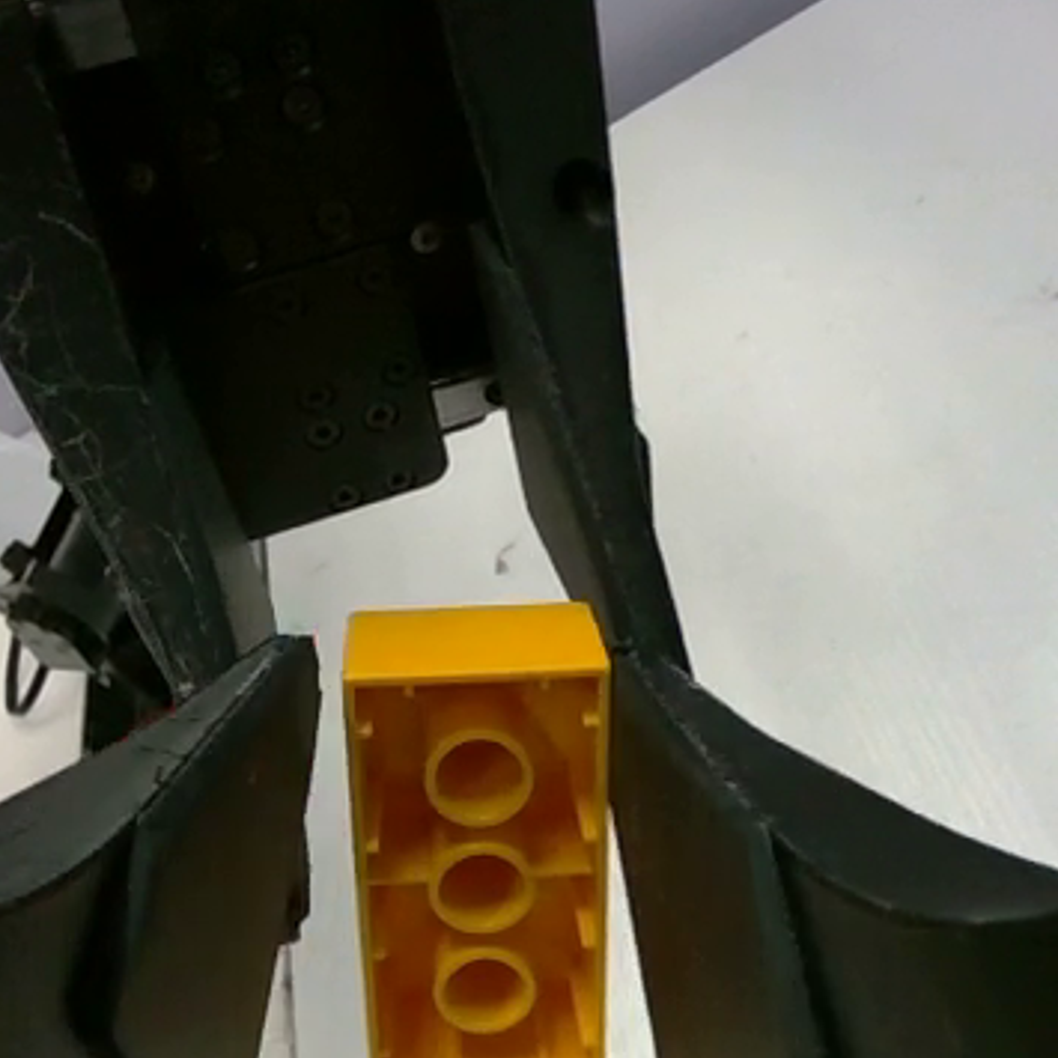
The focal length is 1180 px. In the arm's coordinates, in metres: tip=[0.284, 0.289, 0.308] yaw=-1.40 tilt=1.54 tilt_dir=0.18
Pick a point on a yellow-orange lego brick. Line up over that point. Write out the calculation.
Yellow-orange lego brick: pixel (472, 704)
Where the gripper would land: (451, 663)
Error right in the picture ≈ 0.004 m
Error up in the picture ≈ -0.009 m
Picture right, in the arm's axes = (cos(yaw), sin(yaw)) = (cos(-1.40), sin(-1.40)) = (0.170, -0.985)
Picture up, in the arm's axes = (-sin(yaw), cos(yaw)) = (0.985, 0.170)
Move = error right × picture right + error up × picture up = 0.004 × (0.170, -0.985) + (-0.009) × (0.985, 0.170) = (-0.008, -0.005) m
New position = tip + move = (0.284, 0.289) + (-0.008, -0.005) = (0.276, 0.284) m
Length of the move = √((-0.008)² + (-0.005)²) = 0.009 m
Lined up before the move (within 0.02 m)? 0.009 < 0.02, so yes
